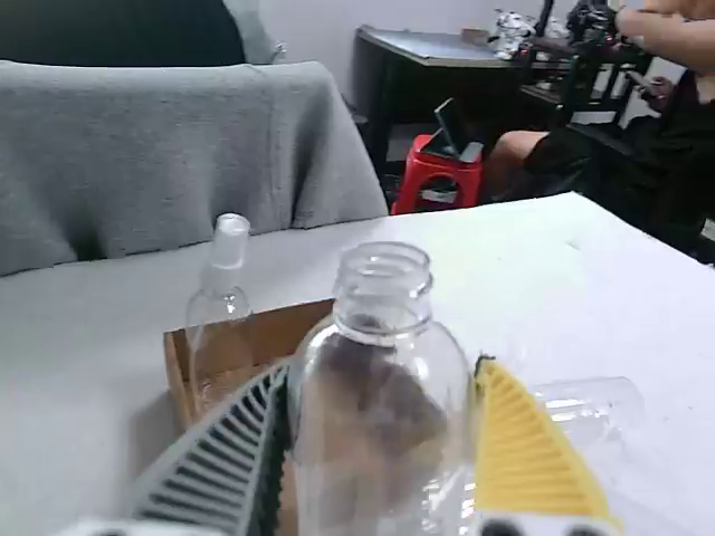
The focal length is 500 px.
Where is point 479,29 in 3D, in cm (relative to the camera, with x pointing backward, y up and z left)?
(-218.9, 103.7, -51.9)

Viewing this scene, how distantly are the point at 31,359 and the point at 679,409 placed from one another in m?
0.520

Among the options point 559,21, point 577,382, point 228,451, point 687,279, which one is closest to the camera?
point 228,451

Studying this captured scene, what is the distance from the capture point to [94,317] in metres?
0.455

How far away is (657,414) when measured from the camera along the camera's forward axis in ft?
1.307

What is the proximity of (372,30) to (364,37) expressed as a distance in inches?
2.21

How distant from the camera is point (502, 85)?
6.598 feet

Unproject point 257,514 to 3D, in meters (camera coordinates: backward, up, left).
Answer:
(-0.083, -0.040, 0.017)

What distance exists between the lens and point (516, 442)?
0.094m

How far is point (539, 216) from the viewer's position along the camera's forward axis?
69.6 cm

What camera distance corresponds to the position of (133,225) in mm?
486

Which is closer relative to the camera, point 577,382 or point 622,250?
point 577,382

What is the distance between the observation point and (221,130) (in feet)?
1.515

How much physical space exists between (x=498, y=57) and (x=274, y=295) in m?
1.699

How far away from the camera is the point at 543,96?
71.72 inches

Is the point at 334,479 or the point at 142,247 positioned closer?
the point at 334,479

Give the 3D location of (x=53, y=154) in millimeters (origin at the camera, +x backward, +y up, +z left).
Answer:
(-414, 94, 251)

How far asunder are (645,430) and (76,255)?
0.526m

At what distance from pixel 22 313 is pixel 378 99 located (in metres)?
1.798

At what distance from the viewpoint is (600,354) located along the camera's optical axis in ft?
1.493

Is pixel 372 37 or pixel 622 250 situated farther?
pixel 372 37

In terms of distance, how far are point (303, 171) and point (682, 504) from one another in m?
0.438

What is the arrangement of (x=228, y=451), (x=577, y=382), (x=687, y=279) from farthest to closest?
(x=687, y=279)
(x=577, y=382)
(x=228, y=451)
